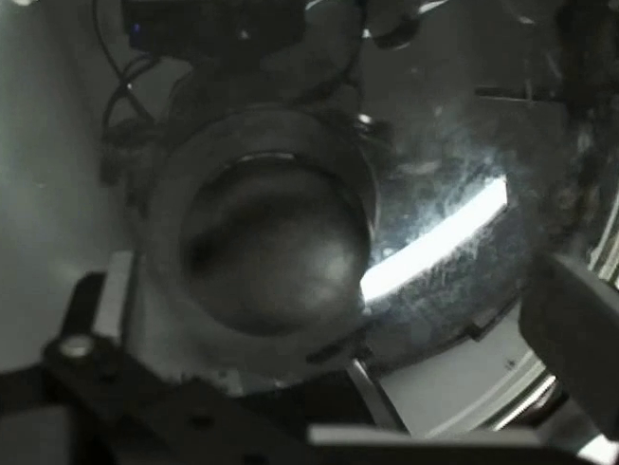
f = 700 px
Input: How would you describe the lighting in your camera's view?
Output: The scene is mostly dim and murky, with a few harsh bright highlights.
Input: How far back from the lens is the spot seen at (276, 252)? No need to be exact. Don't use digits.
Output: sixteen centimetres
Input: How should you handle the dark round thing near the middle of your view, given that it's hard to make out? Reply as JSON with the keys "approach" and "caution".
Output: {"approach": "move in slowly and get a clearer view before touching it", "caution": "use light force, as its material and shape are uncertain"}
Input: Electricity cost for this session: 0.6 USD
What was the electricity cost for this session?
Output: 0.6 USD
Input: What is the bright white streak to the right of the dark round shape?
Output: It looks like light glaring off a shiny, smudged surface.
